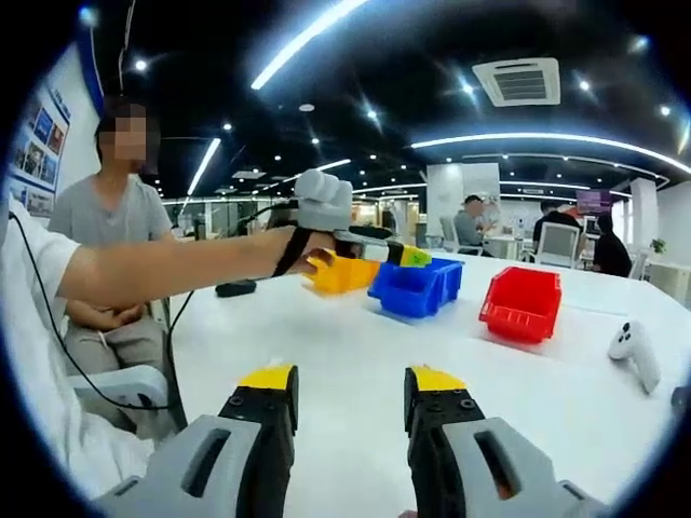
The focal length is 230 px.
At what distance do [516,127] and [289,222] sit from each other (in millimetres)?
4052

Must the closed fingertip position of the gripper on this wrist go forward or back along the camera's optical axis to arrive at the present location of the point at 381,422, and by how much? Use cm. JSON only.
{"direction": "forward", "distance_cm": 2.2}

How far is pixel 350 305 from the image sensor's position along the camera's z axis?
418mm

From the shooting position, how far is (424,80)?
1965mm

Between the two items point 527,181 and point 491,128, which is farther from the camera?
point 527,181

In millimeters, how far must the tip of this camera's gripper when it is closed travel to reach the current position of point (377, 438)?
80

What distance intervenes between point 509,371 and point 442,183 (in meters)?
5.302

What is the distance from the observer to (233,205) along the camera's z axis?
16.013ft

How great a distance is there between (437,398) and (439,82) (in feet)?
10.035

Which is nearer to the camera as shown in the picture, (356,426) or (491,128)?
(356,426)

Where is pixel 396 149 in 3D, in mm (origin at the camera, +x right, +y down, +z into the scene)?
(934, -2254, 4156)

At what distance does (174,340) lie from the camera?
0.245 m

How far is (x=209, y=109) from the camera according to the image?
89.37 inches

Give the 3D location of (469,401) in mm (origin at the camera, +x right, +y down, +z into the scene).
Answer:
(45, 54, 66)

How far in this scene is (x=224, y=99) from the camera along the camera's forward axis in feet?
7.045

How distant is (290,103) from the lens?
2.559m

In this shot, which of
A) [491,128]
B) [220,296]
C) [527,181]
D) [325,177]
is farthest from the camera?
[527,181]

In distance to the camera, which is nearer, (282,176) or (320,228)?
(320,228)

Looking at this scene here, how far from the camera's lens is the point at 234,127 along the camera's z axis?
9.748ft

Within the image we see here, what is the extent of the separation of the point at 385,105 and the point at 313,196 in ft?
10.650

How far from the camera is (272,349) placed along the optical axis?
262 millimetres

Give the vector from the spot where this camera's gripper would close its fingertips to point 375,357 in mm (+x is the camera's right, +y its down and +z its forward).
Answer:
(18, 59, 122)

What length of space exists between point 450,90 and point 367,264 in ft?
9.512

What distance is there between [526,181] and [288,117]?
5.397 meters

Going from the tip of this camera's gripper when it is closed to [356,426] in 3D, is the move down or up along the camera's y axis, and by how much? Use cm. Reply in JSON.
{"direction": "down", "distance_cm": 7.7}

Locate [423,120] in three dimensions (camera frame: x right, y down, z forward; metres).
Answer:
(1.148, -2.206, 2.949)

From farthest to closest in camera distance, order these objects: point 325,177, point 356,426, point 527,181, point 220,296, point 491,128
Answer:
point 527,181 → point 491,128 → point 220,296 → point 325,177 → point 356,426
